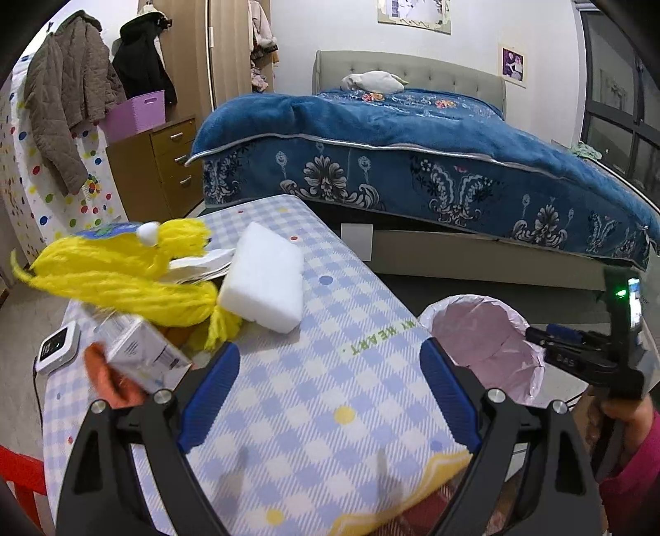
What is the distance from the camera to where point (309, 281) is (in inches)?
10.80

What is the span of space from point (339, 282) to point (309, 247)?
0.077 m

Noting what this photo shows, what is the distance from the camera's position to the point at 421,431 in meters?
0.151

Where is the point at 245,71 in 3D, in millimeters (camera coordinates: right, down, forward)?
(-627, -1546, 1347)

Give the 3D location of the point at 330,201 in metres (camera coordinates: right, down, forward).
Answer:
(0.003, -0.179, 0.573)

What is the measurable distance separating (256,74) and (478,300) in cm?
248.8

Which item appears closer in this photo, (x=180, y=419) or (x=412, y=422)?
(x=180, y=419)

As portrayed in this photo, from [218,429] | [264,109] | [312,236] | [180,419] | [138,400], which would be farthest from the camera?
[264,109]

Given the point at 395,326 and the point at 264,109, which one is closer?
the point at 395,326

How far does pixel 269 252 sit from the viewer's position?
0.232 m

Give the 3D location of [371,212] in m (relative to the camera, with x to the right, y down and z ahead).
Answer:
(0.101, -0.160, 0.597)

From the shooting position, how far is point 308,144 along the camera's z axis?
0.480m

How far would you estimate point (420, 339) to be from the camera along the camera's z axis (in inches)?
8.66

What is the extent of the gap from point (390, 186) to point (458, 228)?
0.690ft

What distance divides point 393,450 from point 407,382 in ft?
0.191

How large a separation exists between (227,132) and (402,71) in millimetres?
2155

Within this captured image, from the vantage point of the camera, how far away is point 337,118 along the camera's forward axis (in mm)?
438

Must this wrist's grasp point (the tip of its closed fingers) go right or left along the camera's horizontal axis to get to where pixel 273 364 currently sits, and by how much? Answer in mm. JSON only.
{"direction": "left", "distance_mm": 46}

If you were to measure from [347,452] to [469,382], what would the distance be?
11.2cm

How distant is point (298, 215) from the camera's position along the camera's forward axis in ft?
1.313

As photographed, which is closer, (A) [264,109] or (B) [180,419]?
(B) [180,419]

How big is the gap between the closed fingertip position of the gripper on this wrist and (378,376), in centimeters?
8.2

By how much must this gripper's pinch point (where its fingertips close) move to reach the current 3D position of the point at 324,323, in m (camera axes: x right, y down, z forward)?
(-0.004, 0.006, 0.101)

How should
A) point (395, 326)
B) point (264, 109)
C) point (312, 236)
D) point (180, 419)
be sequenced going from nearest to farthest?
point (180, 419)
point (395, 326)
point (312, 236)
point (264, 109)

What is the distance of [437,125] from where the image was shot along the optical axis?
43.8 centimetres

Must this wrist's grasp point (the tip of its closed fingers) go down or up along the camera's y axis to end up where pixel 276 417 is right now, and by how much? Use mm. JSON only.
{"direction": "down", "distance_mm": 66}

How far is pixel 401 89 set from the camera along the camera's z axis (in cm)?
155.3
